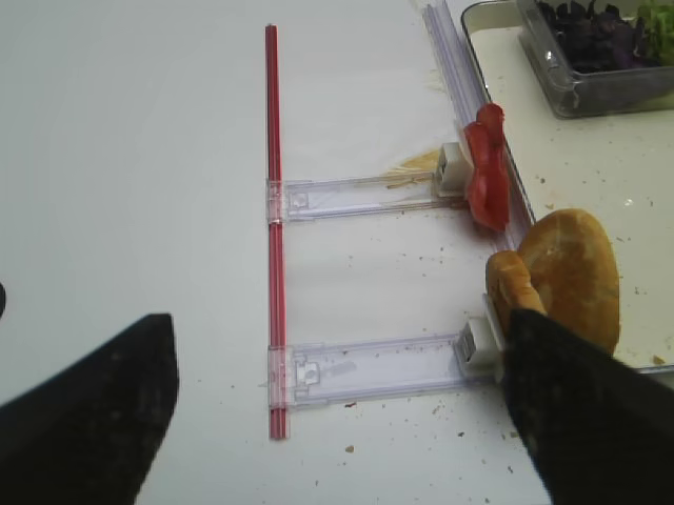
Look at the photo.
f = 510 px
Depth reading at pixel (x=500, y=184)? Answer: 13.6 inches
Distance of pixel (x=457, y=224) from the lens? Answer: 15.4 inches
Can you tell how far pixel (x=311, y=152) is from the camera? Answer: 17.2 inches
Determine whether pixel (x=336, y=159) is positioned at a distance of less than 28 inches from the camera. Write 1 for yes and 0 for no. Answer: 1
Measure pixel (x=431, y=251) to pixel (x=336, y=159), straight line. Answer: 4.5 inches
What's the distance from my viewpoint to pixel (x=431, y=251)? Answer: 14.9 inches
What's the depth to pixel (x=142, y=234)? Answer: 15.7 inches
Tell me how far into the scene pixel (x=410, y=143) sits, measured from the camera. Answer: 17.2 inches
